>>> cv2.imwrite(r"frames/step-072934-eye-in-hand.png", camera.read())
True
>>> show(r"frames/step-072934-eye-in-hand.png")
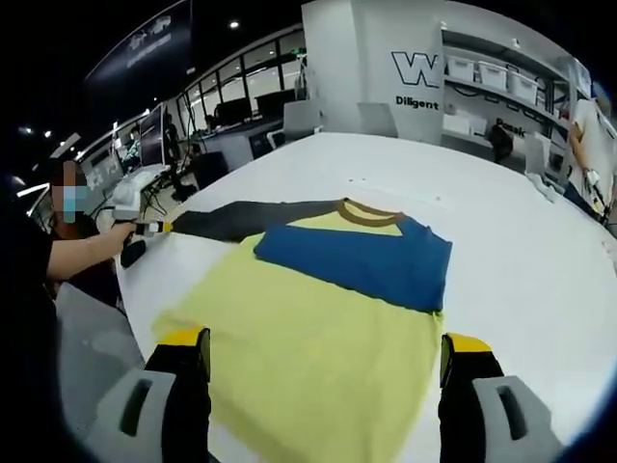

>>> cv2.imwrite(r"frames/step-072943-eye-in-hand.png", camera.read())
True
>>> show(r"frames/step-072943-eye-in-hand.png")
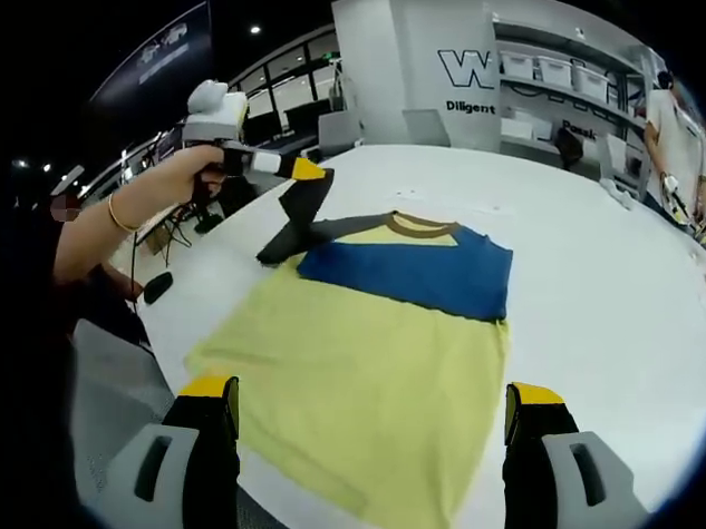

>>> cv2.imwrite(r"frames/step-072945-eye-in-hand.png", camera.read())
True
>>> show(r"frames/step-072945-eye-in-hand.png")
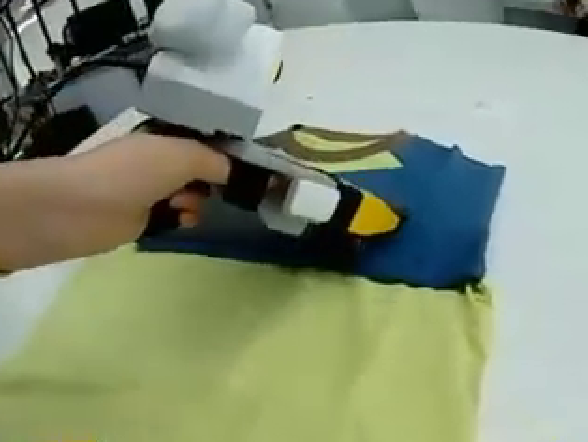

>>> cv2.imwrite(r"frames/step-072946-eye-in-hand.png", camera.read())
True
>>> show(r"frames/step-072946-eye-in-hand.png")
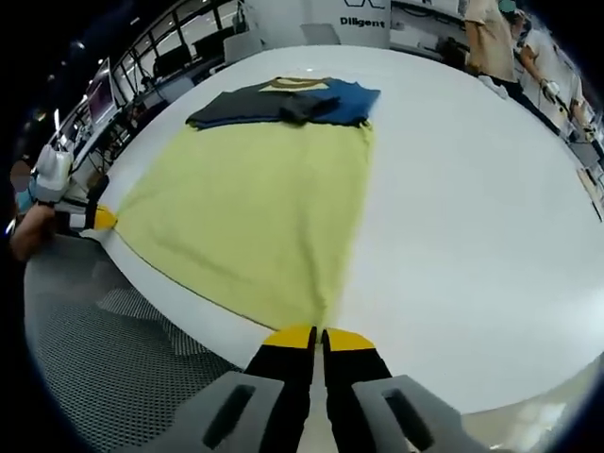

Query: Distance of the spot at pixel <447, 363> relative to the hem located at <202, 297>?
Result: 7.8 in
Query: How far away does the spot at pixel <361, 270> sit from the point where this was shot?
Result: 5.5 in
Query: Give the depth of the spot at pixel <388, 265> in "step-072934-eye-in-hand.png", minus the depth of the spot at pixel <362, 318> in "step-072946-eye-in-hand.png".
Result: 6.2 in
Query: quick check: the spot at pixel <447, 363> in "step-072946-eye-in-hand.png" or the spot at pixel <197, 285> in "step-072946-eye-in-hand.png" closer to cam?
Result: the spot at pixel <447, 363> in "step-072946-eye-in-hand.png"
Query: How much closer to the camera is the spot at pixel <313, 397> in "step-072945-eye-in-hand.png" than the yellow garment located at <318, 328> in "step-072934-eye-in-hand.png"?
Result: 1.3 in
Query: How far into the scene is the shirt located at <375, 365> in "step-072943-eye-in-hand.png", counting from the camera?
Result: 8.7 in
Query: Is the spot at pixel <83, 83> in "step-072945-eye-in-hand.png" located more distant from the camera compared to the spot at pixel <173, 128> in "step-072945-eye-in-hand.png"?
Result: yep
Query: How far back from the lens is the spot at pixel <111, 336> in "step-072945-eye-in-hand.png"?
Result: 10.4 in
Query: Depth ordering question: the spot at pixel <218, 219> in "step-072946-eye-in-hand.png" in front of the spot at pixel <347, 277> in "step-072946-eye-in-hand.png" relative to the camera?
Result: nope
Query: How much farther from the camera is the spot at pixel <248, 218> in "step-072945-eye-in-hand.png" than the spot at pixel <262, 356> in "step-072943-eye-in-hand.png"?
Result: 3.0 in
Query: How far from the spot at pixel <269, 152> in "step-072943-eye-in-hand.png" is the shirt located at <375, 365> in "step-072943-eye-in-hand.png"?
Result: 9.8 in
